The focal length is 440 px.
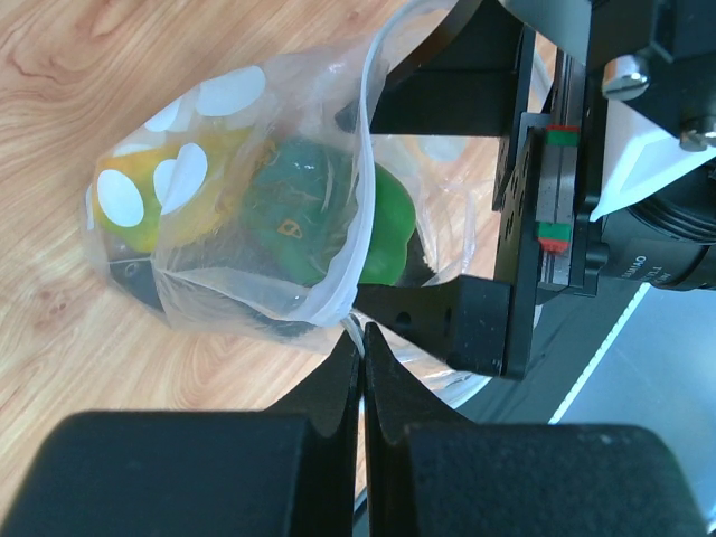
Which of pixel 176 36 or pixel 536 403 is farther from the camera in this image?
pixel 536 403

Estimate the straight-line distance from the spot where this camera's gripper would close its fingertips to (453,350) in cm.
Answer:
5.3

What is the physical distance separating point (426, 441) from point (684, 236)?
5.03 inches

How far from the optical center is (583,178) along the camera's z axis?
105 millimetres

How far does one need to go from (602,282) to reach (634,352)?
0.328ft

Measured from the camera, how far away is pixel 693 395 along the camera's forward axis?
516 millimetres

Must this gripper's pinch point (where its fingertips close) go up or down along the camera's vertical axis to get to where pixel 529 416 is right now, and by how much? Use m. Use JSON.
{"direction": "down", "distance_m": 0.120}

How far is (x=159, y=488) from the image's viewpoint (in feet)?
0.10

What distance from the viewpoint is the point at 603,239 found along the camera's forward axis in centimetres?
12.9

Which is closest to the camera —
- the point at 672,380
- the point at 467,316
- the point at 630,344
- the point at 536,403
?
the point at 467,316

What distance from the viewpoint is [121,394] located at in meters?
0.29

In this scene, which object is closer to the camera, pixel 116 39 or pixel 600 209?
pixel 600 209

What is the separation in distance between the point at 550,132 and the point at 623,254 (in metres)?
0.05

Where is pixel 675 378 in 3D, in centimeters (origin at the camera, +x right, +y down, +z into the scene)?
(35.8, 12.4, 49.9)

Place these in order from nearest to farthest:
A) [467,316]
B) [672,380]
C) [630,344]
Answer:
[467,316], [630,344], [672,380]

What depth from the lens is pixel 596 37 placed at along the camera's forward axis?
62 millimetres

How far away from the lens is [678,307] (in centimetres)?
48.4

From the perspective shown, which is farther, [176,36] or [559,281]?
[176,36]

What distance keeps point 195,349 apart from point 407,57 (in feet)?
0.76

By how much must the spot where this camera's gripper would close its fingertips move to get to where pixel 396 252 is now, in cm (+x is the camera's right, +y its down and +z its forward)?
(1.7, -3.1, 8.0)

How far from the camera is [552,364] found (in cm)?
42.4

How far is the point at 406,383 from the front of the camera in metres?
0.09

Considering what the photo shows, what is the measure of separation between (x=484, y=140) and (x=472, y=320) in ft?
0.97

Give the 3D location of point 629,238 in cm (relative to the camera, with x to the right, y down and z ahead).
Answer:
(7.8, -1.0, 12.7)

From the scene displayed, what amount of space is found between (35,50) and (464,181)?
0.30m

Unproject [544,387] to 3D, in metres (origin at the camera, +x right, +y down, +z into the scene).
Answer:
(0.174, 0.113, 0.424)

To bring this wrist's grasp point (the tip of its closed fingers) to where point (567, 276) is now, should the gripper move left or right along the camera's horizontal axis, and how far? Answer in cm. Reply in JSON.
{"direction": "right", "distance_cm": 5.0}
